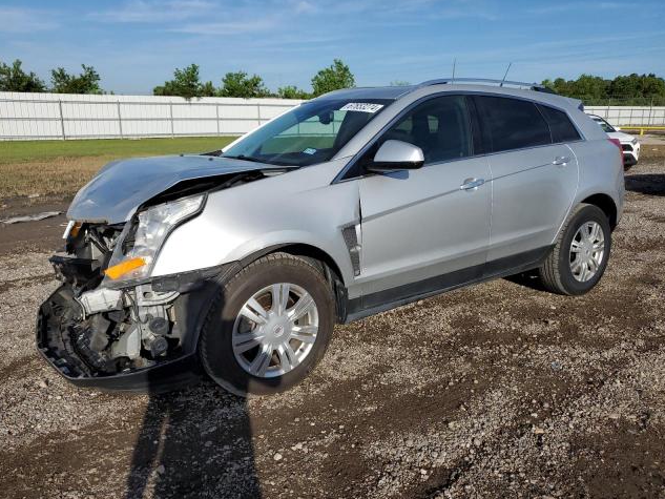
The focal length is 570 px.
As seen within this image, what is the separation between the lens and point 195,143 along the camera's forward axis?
104 ft

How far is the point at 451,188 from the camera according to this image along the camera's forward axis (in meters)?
4.01

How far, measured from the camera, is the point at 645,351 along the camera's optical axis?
4.09 meters

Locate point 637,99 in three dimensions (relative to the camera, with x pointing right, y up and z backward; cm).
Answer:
(2710, 1337, -5071)

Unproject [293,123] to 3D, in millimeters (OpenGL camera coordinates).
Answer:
(-309, 1002, -4535)

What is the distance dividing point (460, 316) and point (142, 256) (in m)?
2.81

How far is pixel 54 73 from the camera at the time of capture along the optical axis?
49.9 metres

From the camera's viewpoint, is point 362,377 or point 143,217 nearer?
point 143,217

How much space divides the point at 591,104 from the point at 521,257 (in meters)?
52.9

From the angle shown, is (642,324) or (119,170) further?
(642,324)

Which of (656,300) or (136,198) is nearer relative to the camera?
(136,198)

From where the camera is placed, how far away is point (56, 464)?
284 cm

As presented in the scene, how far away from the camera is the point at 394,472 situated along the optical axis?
2755mm

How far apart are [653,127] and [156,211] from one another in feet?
177

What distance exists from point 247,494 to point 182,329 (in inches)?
36.8

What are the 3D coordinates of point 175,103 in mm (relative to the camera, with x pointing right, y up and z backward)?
(-11073, 10328, -40344)

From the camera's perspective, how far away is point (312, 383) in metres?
3.67

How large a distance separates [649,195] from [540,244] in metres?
7.92

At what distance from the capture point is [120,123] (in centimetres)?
3891

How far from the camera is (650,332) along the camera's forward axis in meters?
4.43

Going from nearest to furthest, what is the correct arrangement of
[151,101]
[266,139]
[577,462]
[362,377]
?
[577,462]
[362,377]
[266,139]
[151,101]

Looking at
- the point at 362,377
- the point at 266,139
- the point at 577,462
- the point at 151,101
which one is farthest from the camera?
the point at 151,101

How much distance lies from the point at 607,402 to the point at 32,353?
3848 mm
